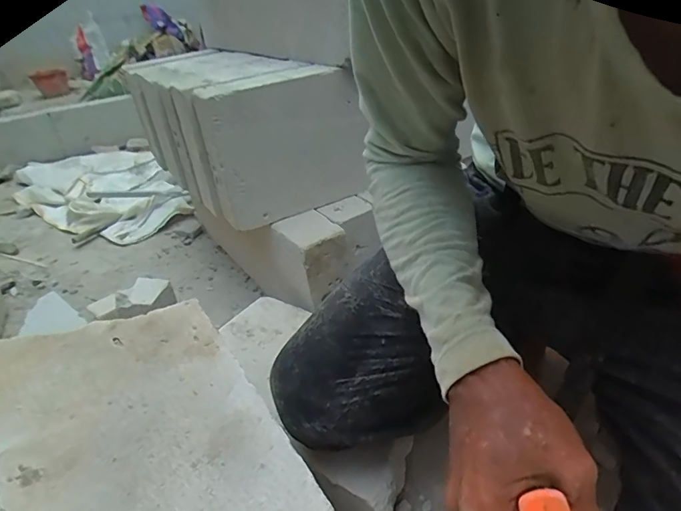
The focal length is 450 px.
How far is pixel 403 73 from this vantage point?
29.7 cm

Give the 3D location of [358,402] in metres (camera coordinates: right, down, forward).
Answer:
(0.016, 0.133, 0.408)

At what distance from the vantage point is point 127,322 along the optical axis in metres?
0.450

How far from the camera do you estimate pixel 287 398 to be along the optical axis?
1.359 feet

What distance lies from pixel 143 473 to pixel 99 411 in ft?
0.238

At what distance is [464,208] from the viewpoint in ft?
1.193

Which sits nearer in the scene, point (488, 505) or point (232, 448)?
point (488, 505)

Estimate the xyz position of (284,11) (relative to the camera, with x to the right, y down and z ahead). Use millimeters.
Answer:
(-97, -422, 783)

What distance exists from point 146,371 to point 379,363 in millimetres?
212

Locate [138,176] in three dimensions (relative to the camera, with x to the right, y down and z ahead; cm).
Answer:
(-69.9, -27.3, 156.1)

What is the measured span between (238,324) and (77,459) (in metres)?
0.327

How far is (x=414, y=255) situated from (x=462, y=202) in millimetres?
71

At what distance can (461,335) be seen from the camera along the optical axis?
0.274 metres

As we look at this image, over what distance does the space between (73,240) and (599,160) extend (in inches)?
47.94

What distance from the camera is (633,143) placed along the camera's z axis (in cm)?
22.1

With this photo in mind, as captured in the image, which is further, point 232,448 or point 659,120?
point 232,448

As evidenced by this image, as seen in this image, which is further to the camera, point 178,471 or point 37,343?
point 37,343

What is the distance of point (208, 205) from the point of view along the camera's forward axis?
74.6cm

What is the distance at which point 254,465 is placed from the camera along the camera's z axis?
1.162 ft

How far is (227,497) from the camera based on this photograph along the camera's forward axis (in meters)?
0.335

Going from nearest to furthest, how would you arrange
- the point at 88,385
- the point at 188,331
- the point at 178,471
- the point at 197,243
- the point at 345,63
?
the point at 178,471 < the point at 88,385 < the point at 188,331 < the point at 345,63 < the point at 197,243

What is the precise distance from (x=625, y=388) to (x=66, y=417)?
1.462 feet

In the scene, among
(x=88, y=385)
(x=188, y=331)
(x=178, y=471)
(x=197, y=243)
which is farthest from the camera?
(x=197, y=243)
